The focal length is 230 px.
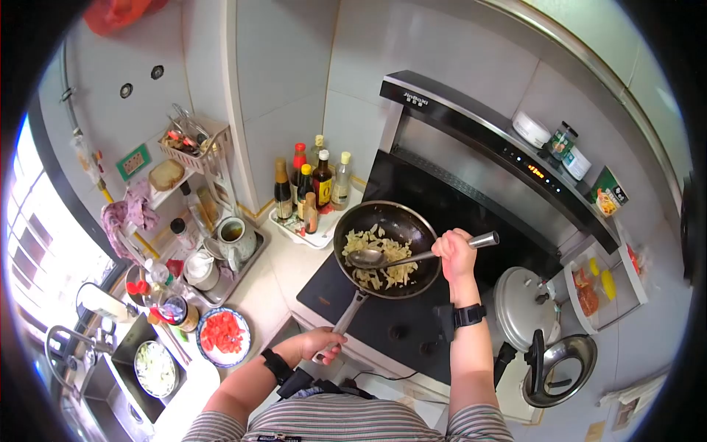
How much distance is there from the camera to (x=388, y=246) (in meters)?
0.741

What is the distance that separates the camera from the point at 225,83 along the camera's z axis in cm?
38.1

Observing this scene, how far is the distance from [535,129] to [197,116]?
2.997ft

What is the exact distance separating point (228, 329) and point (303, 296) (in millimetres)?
260

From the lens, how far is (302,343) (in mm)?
391

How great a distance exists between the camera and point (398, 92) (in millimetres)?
457

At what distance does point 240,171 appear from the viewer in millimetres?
614

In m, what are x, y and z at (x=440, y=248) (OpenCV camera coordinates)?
(0.162, 0.036, 0.398)

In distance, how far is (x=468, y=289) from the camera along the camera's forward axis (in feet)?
1.164

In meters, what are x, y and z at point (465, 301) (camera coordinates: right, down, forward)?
(0.200, 0.129, 0.352)

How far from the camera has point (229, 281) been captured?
25.52 inches

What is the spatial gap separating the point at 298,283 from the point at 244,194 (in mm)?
354

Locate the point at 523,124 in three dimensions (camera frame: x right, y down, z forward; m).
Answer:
(0.406, -0.248, 0.382)

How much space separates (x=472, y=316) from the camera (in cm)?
33.7

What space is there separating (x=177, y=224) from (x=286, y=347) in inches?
23.54

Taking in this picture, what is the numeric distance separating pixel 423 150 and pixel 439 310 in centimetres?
213.7

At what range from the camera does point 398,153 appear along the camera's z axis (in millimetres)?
704
